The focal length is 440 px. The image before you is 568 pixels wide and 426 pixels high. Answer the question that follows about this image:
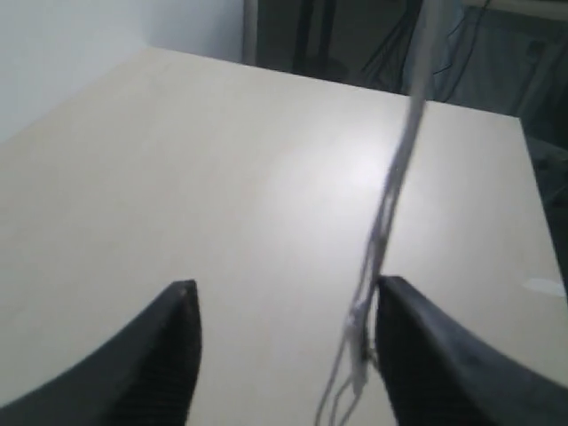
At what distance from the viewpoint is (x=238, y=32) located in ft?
4.366

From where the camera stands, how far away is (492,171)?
2.051ft

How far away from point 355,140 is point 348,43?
2.576m

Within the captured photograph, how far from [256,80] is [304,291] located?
0.491 metres

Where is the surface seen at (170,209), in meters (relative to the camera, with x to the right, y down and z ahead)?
(-0.132, 0.020, 0.517)

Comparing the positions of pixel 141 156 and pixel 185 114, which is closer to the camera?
pixel 141 156

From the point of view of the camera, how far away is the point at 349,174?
1.958ft

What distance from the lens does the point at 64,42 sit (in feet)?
2.183

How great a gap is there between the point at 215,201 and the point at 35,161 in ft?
0.808

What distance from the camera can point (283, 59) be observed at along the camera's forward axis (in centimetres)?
276.0

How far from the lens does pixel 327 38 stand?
98.70 inches

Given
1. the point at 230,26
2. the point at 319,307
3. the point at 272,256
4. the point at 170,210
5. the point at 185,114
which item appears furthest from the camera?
the point at 230,26

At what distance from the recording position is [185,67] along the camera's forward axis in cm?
83.3

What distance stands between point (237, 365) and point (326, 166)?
0.315 m

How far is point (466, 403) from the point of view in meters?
0.065

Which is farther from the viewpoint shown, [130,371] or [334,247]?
[334,247]

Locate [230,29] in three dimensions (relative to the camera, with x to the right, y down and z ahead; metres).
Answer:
(-0.151, -0.473, 1.269)
